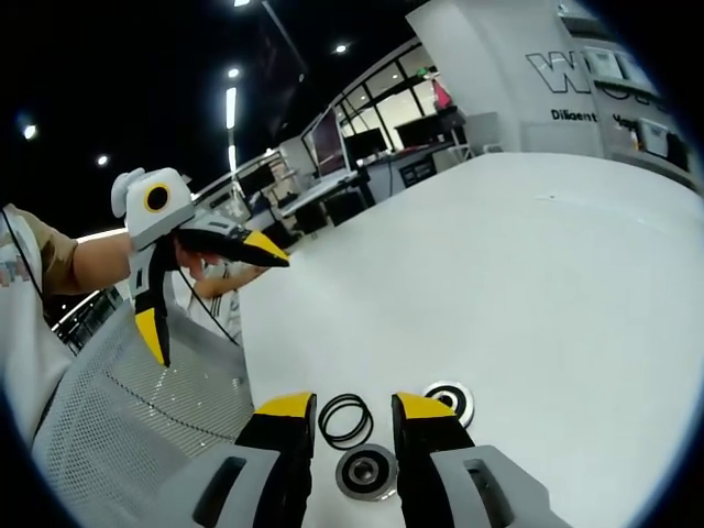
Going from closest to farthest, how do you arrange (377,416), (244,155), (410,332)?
(377,416) → (410,332) → (244,155)

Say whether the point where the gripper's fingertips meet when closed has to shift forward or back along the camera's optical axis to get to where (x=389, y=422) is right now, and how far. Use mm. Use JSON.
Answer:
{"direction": "forward", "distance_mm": 26}

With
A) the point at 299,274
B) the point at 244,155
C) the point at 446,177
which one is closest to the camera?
the point at 299,274

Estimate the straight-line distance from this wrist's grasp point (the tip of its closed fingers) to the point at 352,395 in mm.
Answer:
72

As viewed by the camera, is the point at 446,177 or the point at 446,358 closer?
the point at 446,358

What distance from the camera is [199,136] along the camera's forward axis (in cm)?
242.6

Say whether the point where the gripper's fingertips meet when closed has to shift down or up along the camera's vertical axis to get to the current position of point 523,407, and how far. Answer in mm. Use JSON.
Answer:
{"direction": "down", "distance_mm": 28}

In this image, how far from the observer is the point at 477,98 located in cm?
141.0

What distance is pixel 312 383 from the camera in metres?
0.21

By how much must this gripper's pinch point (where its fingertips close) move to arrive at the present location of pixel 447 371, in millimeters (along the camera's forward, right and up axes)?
(44, 71, -13)

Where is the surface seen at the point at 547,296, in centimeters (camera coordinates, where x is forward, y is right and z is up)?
(17.4, 19.3, -1.7)

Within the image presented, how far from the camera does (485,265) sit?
25.4 centimetres

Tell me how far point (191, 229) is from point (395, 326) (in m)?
0.24

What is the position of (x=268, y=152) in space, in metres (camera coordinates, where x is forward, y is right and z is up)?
(4.197, -1.837, 2.717)

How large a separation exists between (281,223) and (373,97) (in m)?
2.59

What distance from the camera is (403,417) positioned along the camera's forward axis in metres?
0.08

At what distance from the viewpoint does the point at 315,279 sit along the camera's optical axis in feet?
1.34

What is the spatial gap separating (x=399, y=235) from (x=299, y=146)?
4890mm

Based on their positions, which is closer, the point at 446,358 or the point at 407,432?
the point at 407,432

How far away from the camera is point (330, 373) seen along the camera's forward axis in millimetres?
219

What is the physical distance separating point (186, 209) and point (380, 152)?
8.304 ft

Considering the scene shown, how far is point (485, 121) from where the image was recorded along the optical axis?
151.3cm

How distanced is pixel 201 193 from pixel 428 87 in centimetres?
456.7

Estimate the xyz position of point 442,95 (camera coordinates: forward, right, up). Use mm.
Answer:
(1576, 834, 1752)

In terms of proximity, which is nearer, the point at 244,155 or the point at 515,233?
the point at 515,233

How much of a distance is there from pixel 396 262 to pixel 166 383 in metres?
0.38

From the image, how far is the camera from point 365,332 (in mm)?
249
